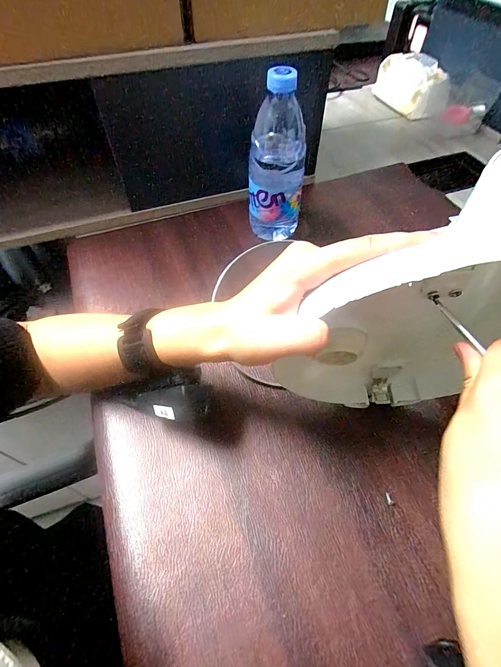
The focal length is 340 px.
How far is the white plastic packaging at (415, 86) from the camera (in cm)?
74.4
